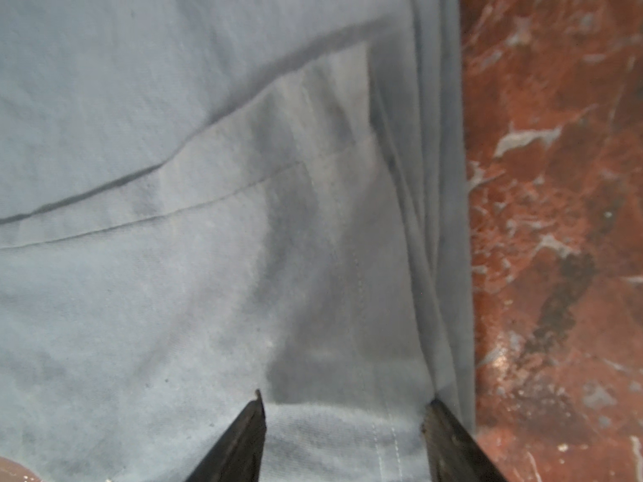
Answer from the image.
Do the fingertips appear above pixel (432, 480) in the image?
Yes.

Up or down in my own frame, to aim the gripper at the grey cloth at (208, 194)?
Move up.

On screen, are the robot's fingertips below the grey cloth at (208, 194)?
Yes.

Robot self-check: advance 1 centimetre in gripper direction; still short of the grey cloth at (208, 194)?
yes

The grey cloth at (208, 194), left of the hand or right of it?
Left, that's it.

